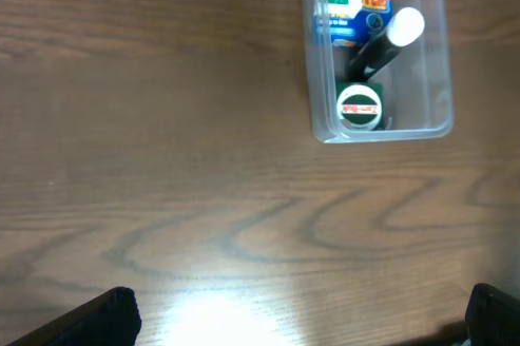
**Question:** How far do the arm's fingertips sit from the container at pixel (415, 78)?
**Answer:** 14.3 inches

